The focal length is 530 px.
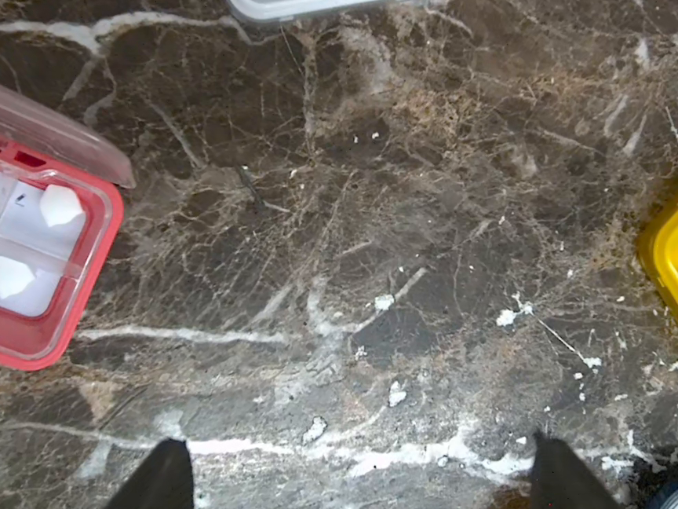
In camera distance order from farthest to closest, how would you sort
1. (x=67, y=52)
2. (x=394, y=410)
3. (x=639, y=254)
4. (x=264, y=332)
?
(x=639, y=254), (x=394, y=410), (x=264, y=332), (x=67, y=52)

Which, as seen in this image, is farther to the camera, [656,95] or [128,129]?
[656,95]

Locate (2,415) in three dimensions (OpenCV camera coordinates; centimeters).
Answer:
(-12.4, 5.4, 21.0)

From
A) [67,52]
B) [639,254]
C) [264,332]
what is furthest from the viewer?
[639,254]

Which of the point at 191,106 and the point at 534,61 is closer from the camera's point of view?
the point at 191,106

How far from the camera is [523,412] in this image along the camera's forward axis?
268 millimetres

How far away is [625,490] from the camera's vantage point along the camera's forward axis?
29.1cm

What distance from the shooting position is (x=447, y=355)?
0.831 ft

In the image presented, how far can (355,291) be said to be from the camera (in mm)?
237

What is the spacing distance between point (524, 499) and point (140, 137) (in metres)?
0.239

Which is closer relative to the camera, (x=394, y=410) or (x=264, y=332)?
(x=264, y=332)

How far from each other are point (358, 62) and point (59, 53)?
4.64 inches

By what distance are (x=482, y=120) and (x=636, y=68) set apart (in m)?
0.094

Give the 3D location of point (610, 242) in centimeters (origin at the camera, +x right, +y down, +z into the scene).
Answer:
(14.1, -0.7, 27.0)

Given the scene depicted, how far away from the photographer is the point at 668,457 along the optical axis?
296 millimetres

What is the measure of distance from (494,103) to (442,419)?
0.141m

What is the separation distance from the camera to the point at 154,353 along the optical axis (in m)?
0.220

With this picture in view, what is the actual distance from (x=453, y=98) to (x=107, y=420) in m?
0.192

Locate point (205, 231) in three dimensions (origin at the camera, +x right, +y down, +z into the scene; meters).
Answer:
(-0.054, -0.010, 0.218)

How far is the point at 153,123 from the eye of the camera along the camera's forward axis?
20.7 centimetres

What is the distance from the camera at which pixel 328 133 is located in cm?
22.5

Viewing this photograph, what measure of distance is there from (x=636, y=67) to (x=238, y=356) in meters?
0.238

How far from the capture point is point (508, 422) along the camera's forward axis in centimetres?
26.7
